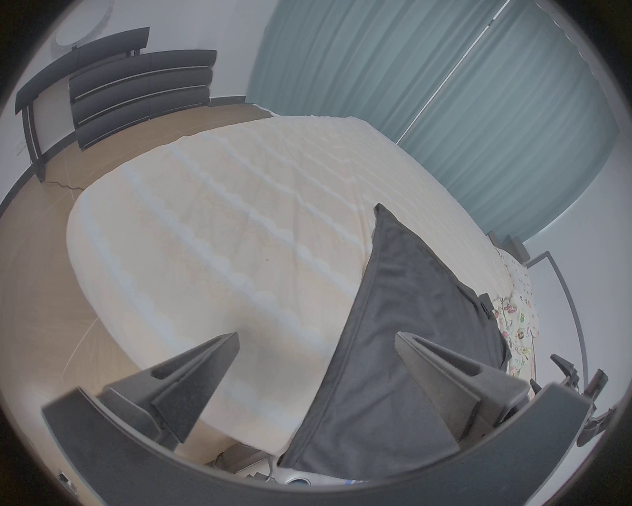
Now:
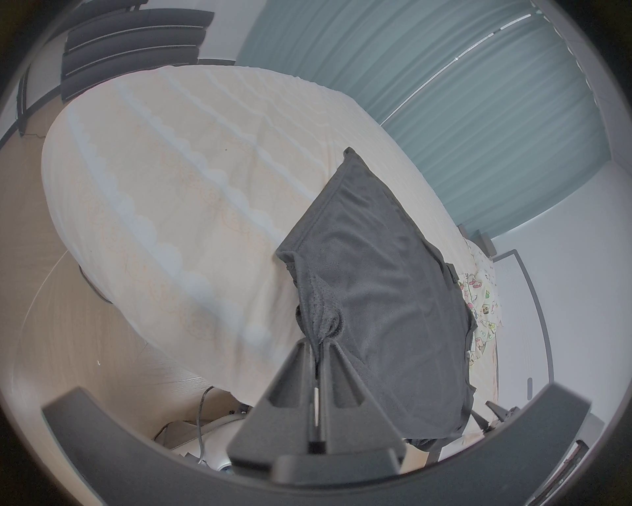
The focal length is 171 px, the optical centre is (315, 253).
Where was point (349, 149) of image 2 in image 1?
[379, 206]
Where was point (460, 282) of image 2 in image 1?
[495, 309]
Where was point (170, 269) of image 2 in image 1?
[249, 400]
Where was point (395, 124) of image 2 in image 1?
[412, 139]
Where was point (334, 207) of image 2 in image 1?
[375, 297]
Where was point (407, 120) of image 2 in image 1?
[423, 134]
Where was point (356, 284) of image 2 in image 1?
[397, 370]
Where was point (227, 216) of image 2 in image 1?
[285, 343]
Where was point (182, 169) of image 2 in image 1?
[231, 299]
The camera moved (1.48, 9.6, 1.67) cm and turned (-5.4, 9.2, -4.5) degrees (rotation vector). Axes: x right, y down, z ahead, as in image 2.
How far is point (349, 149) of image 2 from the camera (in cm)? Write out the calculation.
In image 1: (379, 206)
Lens distortion: too large to triangulate
Depth by eye ≈ 31.2 cm
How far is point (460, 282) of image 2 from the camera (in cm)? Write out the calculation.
In image 1: (495, 309)
Lens distortion: too large to triangulate
Depth by eye ≈ 50.8 cm
